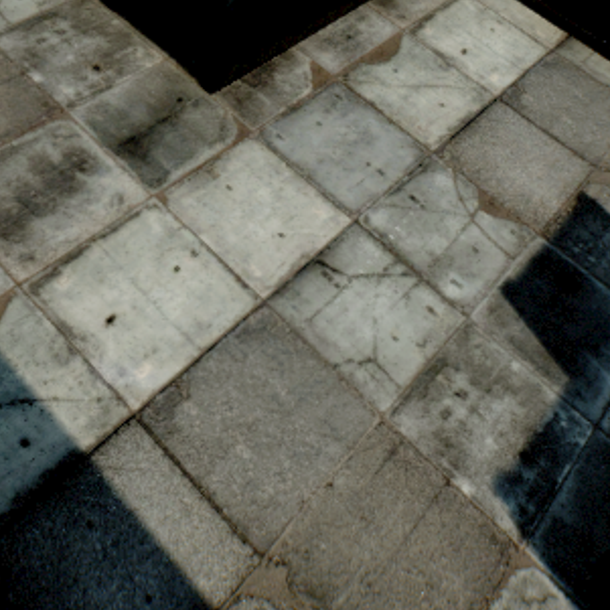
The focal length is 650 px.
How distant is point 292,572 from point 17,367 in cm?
361

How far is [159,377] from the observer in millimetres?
7508

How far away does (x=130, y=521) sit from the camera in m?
6.82

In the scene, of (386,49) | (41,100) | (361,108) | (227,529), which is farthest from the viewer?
(386,49)

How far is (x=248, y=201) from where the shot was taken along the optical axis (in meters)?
8.84

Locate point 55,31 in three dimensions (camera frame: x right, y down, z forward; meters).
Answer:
(-3.94, -4.31, 9.49)

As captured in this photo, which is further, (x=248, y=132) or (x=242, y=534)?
(x=248, y=132)

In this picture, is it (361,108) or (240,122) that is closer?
(240,122)

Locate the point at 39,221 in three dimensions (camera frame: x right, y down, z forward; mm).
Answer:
(-3381, -1075, 8017)

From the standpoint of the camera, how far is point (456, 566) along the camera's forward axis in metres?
7.37

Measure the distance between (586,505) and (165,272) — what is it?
5593 millimetres

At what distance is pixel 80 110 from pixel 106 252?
7.98ft

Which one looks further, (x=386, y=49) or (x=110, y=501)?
(x=386, y=49)

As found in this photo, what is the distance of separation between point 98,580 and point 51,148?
5321mm

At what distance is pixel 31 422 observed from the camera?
7000 mm

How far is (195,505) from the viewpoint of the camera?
277 inches

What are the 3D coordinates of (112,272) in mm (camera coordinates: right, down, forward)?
(-2388, -431, 7936)

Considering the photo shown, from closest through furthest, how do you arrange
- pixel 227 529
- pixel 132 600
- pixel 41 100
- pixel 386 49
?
pixel 132 600, pixel 227 529, pixel 41 100, pixel 386 49

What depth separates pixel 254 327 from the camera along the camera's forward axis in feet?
26.4

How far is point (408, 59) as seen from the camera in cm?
1091

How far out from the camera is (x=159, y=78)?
951 cm

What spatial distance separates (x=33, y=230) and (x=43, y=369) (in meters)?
1.85

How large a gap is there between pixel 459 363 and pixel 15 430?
17.1ft
